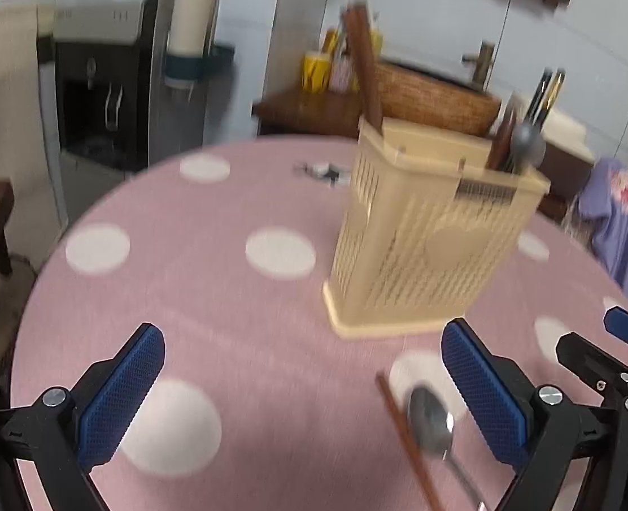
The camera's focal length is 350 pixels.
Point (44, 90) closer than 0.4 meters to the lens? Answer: no
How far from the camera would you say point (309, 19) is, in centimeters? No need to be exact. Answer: 86 centimeters
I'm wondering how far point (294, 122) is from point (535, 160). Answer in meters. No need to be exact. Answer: 0.60 meters
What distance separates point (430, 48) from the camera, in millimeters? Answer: 935 millimeters
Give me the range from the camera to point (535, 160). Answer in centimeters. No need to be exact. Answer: 23 centimeters
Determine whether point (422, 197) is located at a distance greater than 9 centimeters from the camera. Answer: yes
